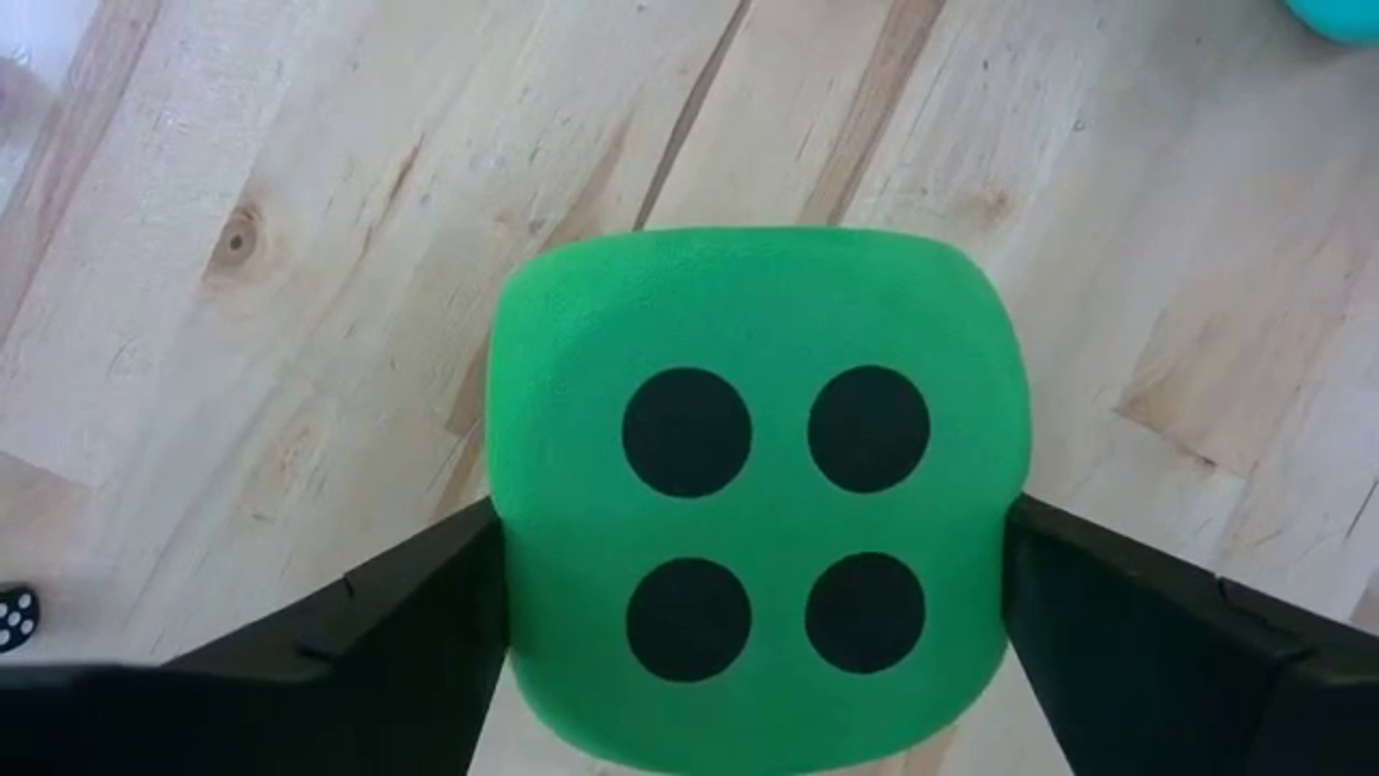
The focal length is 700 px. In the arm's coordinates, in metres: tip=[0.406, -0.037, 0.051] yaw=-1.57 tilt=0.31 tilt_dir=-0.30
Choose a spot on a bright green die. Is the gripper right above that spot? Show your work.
Bright green die: at (753, 537)
Spot straight below the gripper: (760, 515)
Error right in the picture: about -0.004 m
Error up in the picture: about 0.001 m
Picture right, in the arm's axes = (cos(yaw), sin(yaw)) = (cos(-1.57), sin(-1.57)) = (0.001, -1.000)
Picture up, in the arm's axes = (-sin(yaw), cos(yaw)) = (1.000, 0.001)
Move = error right * picture right + error up * picture up = -0.004 * (0.001, -1.000) + 0.001 * (1.000, 0.001) = (0.001, 0.004) m
Goal = tip + move = (0.406, -0.037) + (0.001, 0.004) = (0.407, -0.033) m
Distance to move = sqrt(0.001^2 + 0.004^2) = 0.004 m
Lined up (within 0.02 m)? 0.004 < 0.02, so yes
